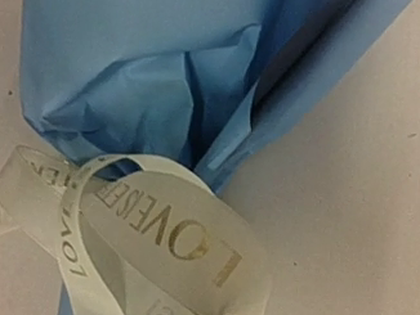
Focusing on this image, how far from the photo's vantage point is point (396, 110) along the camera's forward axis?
25.5cm

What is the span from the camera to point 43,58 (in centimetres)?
19.8

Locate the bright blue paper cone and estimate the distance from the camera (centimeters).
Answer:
(183, 10), 17.6 centimeters

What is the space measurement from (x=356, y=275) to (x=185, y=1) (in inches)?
6.79

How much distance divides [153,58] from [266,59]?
5.4 cm

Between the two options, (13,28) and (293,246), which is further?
(13,28)

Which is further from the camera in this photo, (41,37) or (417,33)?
(417,33)

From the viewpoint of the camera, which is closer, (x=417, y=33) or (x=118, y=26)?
(x=118, y=26)

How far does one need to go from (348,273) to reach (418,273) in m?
0.04

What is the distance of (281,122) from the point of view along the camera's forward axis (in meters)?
0.21

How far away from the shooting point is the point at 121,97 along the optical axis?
0.702 ft

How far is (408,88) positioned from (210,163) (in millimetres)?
142

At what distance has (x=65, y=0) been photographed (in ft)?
0.59

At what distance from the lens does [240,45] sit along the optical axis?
193 mm

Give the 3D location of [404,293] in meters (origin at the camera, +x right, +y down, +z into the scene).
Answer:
(0.109, 0.079, 0.229)

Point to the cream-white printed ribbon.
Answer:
(157,222)

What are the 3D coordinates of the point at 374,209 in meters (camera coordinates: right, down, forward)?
(0.094, 0.032, 0.243)

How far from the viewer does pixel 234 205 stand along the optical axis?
258 millimetres

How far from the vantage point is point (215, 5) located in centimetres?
17.7
